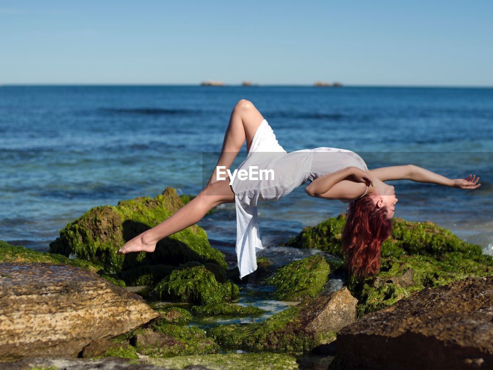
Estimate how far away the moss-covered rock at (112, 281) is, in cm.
590.6
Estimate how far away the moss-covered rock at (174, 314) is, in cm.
508.2
